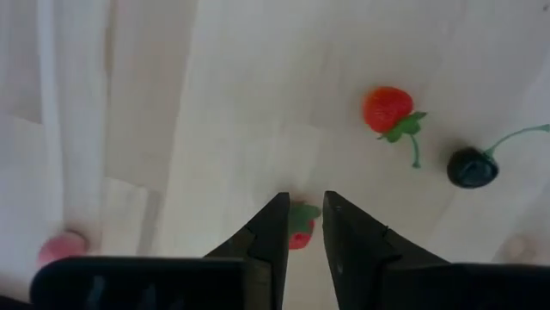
Operator: Which of the red berry seen at [298, 234] or the stemmed dark berry seen at [472, 168] leaves more empty space between itself and the bottom of the image?
Robot: the stemmed dark berry
Operator: For the red berry seen at [298, 234] to have a smaller x coordinate than the stemmed dark berry seen at [472, 168], which way must the x-axis increase across the image: right or left?
Robot: right
Operator: Facing the camera, which way do I nudge the stemmed dark berry seen at [472, 168] so it gets nearer the red berry seen at [298, 234], my right or left?
Robot: right
